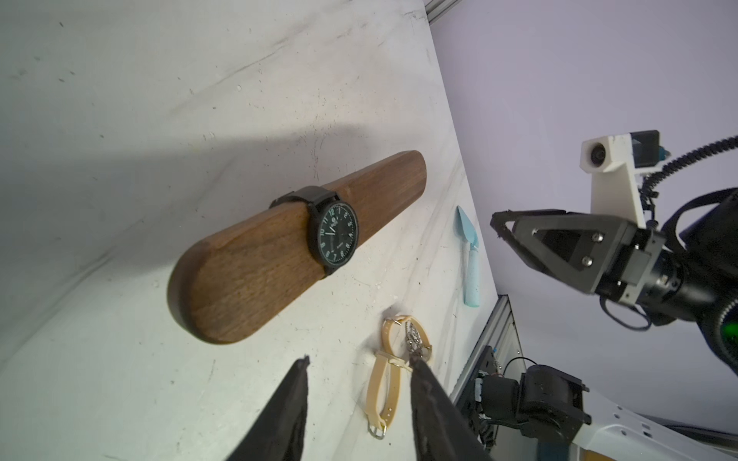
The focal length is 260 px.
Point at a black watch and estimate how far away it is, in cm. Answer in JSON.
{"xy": [334, 223], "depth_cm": 16.4}
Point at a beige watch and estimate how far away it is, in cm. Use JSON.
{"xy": [416, 338], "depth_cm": 34.7}
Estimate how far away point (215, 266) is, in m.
0.114
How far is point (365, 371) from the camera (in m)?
0.287
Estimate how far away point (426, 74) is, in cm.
55.3
